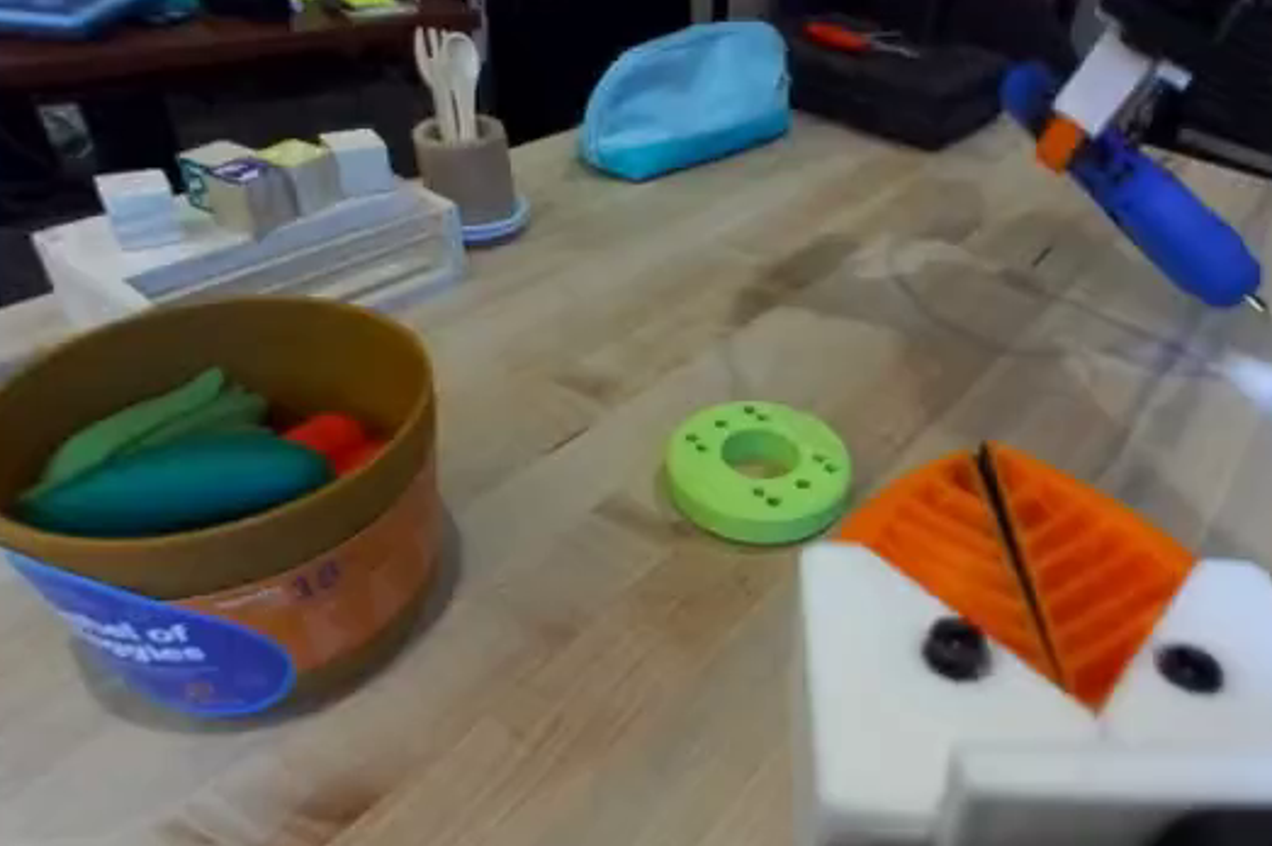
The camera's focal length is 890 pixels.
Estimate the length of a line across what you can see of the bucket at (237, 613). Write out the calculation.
True size ≈ 15.2 cm
Edges: (199, 306), (227, 713)
Size in pixels = √((227 − 199)² + (713 − 306)²) = 408 px
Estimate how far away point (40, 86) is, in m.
1.122
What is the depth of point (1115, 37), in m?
0.473
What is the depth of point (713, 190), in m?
0.711
